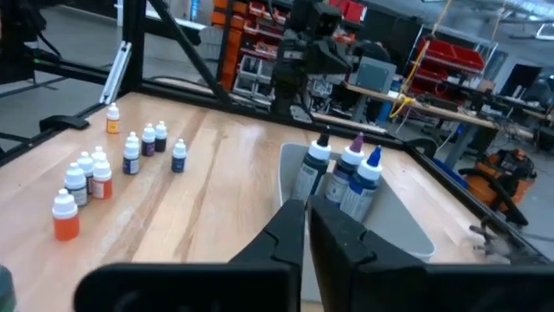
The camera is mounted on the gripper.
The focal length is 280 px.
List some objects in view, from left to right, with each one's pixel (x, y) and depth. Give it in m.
- orange paint bottle: [66, 218]; 0.249 m
- orange paint bottle: [102, 185]; 0.309 m
- yellow paint bottle: [112, 114]; 0.445 m
- purple paint bottle: [148, 136]; 0.411 m
- glue bottle with black cap: [160, 129]; 0.427 m
- dark blue paint bottle: [179, 153]; 0.394 m
- glue bottle with black cap: [315, 164]; 0.361 m
- glue bottle with purple cap: [344, 168]; 0.371 m
- glue bottle with blue cap: [356, 202]; 0.351 m
- white plastic bin: [388, 217]; 0.333 m
- red storage bin: [434, 72]; 4.129 m
- red storage bin: [439, 49]; 4.012 m
- red storage bin: [465, 57]; 3.988 m
- orange black power tool: [500, 179]; 2.352 m

